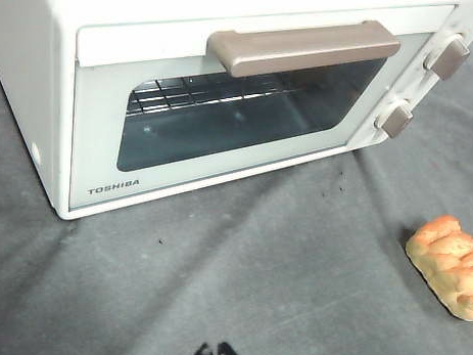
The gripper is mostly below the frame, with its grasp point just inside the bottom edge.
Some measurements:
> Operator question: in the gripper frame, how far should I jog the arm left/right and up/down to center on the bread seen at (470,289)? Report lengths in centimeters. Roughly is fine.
The sideways and vertical offset from the gripper's axis to the bread seen at (470,289) is 23 centimeters to the right and 11 centimeters down.
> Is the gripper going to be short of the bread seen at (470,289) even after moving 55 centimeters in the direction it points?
no
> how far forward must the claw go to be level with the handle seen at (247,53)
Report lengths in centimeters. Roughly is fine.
Looks like 16 centimeters.
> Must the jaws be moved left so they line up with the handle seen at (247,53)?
no
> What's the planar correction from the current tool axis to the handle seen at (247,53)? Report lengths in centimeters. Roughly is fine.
You'd move 2 centimeters to the right and 8 centimeters up.
